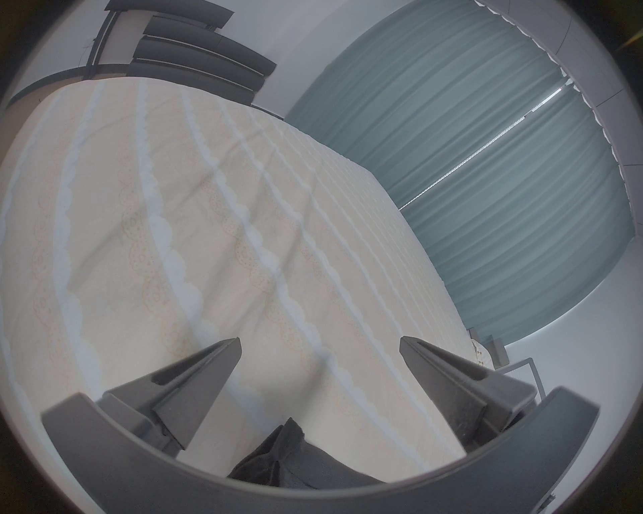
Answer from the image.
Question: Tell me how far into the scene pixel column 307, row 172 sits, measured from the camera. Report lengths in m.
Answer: It's 0.333 m away.

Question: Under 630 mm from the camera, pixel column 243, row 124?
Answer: Yes.

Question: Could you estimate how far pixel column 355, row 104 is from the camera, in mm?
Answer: Close to 1233 mm.

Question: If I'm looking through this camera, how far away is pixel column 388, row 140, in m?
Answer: 1.197 m.

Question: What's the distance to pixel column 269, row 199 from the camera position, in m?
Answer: 0.207 m.

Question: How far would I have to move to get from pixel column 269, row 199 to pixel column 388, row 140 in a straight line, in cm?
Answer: Estimated: 146.0 cm.

